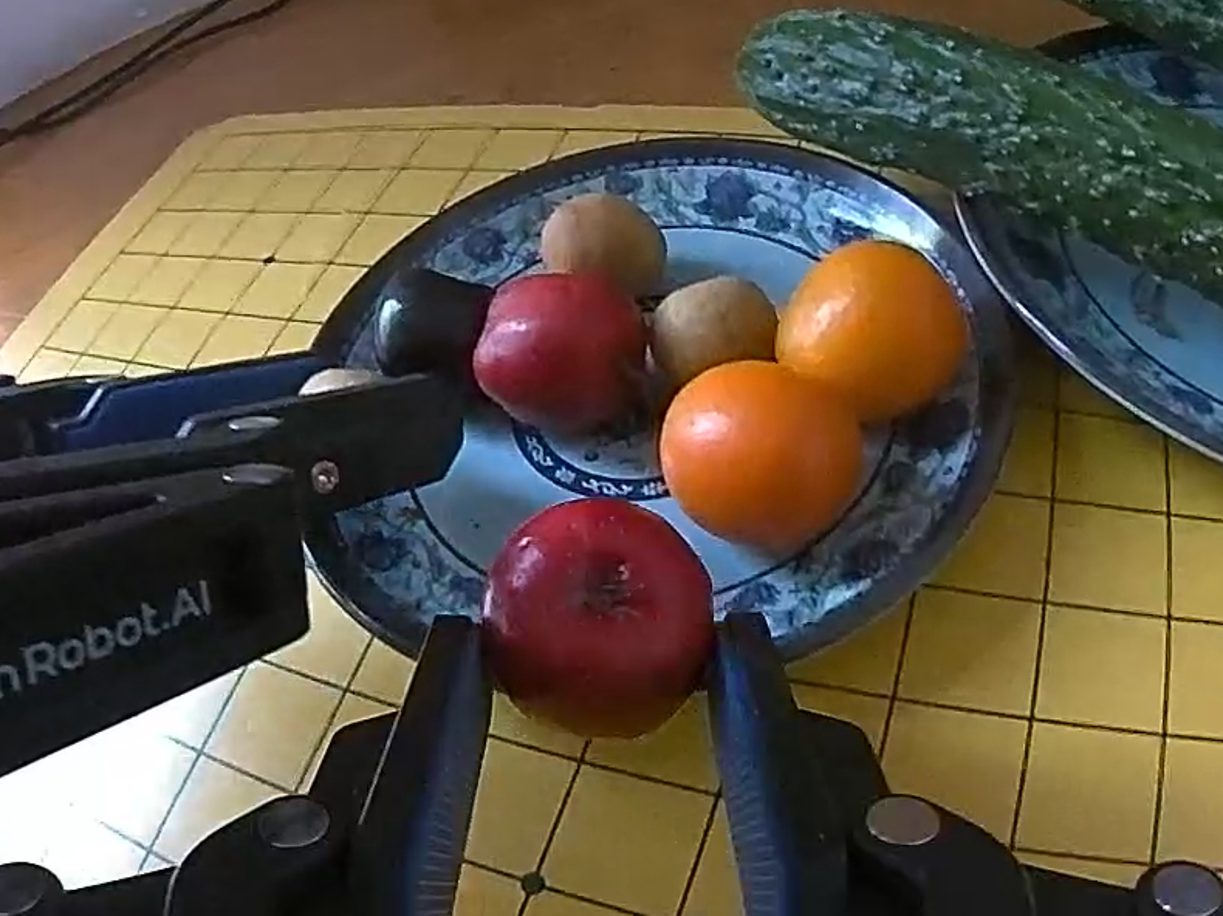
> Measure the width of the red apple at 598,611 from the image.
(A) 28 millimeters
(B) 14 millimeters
(A)
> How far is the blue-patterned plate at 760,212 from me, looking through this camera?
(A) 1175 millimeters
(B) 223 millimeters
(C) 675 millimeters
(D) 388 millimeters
(B)
